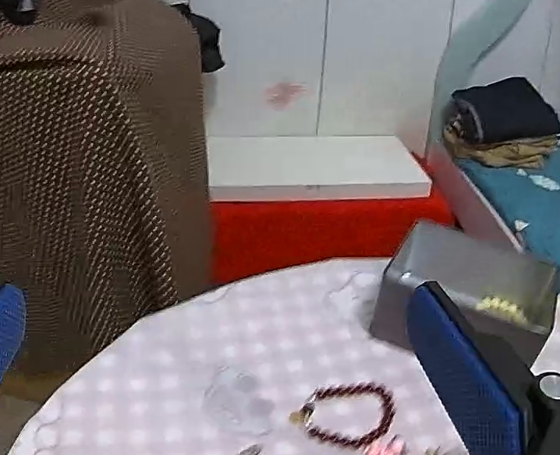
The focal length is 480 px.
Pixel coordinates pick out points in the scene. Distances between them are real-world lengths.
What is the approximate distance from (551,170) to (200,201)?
1.00 metres

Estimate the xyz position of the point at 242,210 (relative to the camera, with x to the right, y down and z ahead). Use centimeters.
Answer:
(-9.3, -4.2, 120.9)

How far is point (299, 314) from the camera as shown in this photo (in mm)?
420

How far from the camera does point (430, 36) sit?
1330mm

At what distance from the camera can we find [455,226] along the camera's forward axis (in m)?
1.32

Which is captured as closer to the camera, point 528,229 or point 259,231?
point 528,229

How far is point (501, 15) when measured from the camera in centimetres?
128.1

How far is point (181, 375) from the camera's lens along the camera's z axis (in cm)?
35.5

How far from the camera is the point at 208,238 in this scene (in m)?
1.17

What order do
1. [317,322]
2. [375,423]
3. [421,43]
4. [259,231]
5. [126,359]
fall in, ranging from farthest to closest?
[421,43]
[259,231]
[317,322]
[126,359]
[375,423]

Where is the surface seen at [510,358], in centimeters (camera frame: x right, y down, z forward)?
(4.5, 2.7, 8.4)

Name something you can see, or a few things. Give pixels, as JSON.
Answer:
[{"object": "dark bead bracelet", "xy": [352, 415]}]

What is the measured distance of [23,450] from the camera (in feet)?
0.91

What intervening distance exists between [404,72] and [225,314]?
1.20 metres

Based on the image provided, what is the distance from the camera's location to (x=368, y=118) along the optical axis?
4.821 ft

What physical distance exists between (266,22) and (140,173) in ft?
2.68

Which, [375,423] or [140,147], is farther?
[140,147]

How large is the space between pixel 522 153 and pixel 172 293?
1030 millimetres
